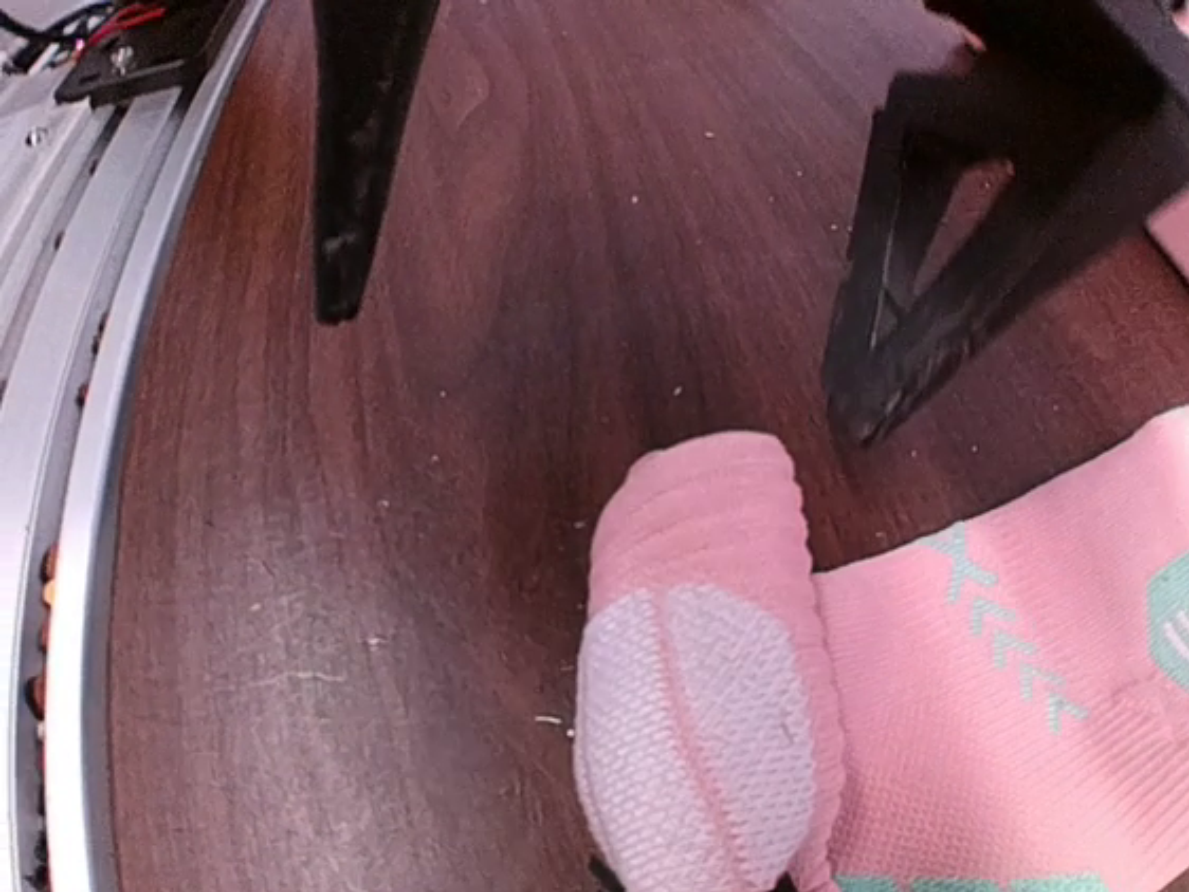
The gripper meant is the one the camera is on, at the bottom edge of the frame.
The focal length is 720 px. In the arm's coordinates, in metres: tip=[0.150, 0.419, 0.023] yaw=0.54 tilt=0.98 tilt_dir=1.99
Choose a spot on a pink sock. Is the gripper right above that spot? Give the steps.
Pink sock: at (1084, 677)
Going straight down, the gripper lands at: (699, 886)
Error right in the picture ≈ 0.081 m
Error up in the picture ≈ 0.034 m
Picture right, in the arm's axes = (cos(yaw), sin(yaw)) = (cos(0.54), sin(0.54)) = (0.858, 0.514)
Picture up, in the arm's axes = (-sin(yaw), cos(yaw)) = (-0.514, 0.858)
Move = error right * picture right + error up * picture up = 0.081 * (0.858, 0.514) + 0.034 * (-0.514, 0.858) = (0.052, 0.071) m
Goal = tip + move = (0.150, 0.419) + (0.052, 0.071) = (0.202, 0.490) m
Distance to move = sqrt(0.052^2 + 0.071^2) = 0.088 m
Lined up (within 0.02 m)? 0.088 >= 0.02, so no
